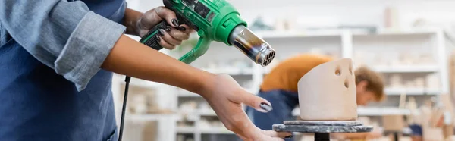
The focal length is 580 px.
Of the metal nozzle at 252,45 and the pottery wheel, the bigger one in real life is the pottery wheel.
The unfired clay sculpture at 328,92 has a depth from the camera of 51 in.
